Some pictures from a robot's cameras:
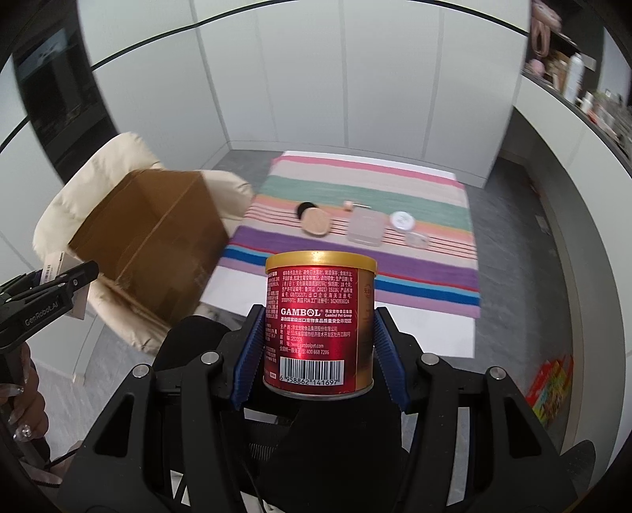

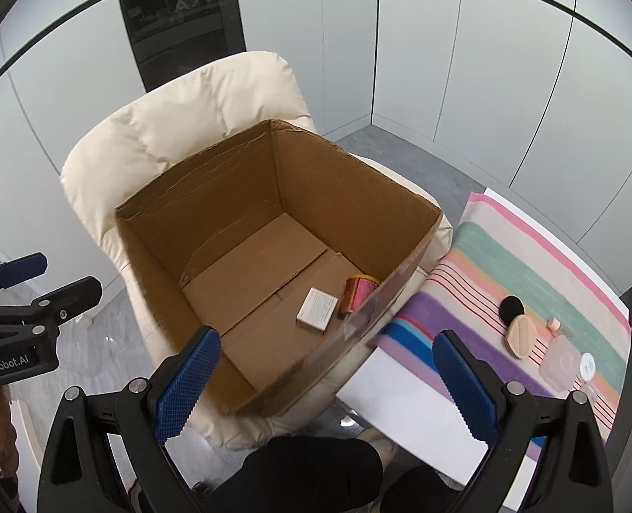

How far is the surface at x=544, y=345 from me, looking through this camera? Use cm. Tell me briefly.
Maybe 31.2 centimeters.

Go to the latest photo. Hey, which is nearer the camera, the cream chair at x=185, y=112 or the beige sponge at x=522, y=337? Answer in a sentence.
The beige sponge sits closer.

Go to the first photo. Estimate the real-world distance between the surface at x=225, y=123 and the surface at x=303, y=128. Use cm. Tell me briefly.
Straight line: 59.5 centimeters.

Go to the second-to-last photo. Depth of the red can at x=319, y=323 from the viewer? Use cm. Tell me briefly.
Roughly 9.2 centimeters from the viewpoint.

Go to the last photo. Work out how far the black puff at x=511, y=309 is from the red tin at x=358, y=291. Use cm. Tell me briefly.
Best guess: 26.3 centimeters.

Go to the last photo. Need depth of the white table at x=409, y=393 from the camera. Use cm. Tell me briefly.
Maybe 31.1 centimeters.

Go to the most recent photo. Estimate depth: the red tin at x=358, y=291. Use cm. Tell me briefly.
Around 38.2 centimeters.

